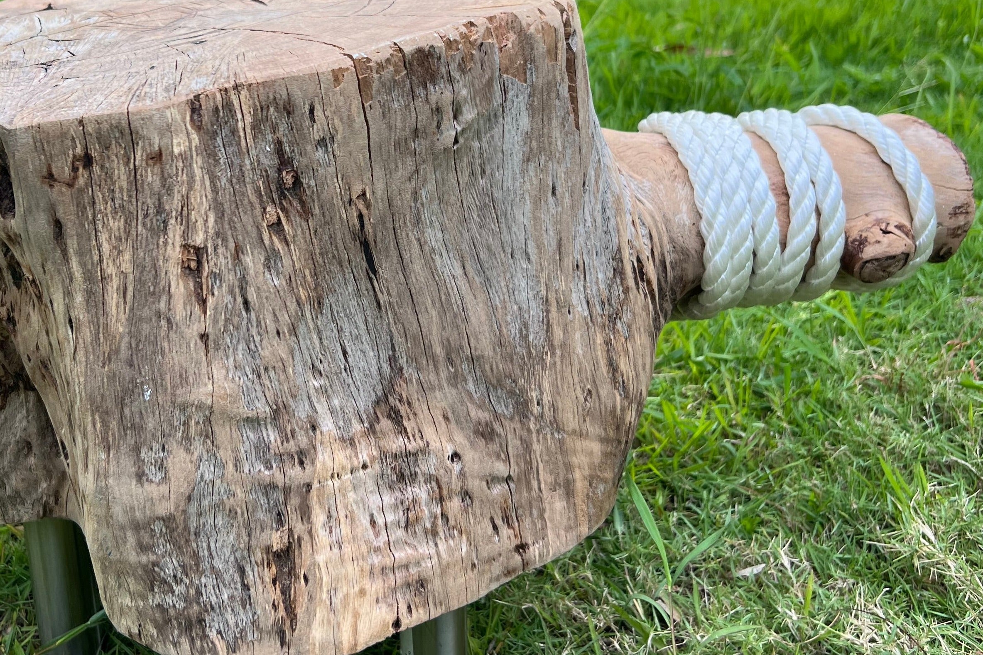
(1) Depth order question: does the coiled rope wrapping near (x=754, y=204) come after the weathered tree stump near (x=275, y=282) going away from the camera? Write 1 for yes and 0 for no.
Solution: 1
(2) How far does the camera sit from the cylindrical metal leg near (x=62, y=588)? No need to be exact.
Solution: From where the picture was taken, the cylindrical metal leg near (x=62, y=588) is about 94 cm away.
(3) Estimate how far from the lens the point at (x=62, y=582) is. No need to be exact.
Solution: The point at (x=62, y=582) has a depth from the camera of 94 cm.
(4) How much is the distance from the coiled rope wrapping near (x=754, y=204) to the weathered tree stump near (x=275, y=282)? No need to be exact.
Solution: In the real scene, the coiled rope wrapping near (x=754, y=204) and the weathered tree stump near (x=275, y=282) are separated by 36 cm, point to point.
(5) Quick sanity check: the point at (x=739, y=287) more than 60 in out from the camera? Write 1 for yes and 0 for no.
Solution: 0
